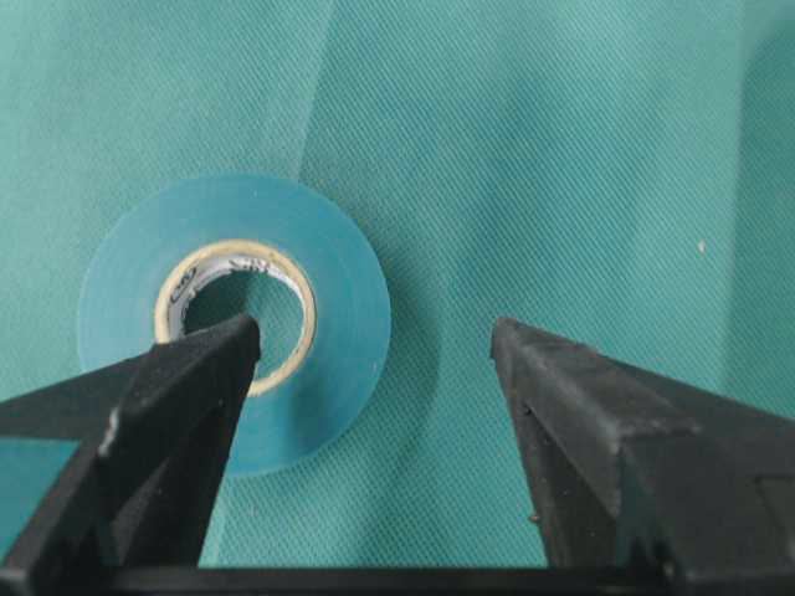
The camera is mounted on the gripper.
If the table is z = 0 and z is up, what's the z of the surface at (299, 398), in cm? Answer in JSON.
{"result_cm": 1.8}
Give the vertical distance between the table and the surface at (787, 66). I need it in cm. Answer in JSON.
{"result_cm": 0.0}
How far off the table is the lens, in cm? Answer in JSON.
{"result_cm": 20.3}
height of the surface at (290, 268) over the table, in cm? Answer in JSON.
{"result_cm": 1.8}
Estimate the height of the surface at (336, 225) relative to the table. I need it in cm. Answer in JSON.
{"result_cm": 1.8}
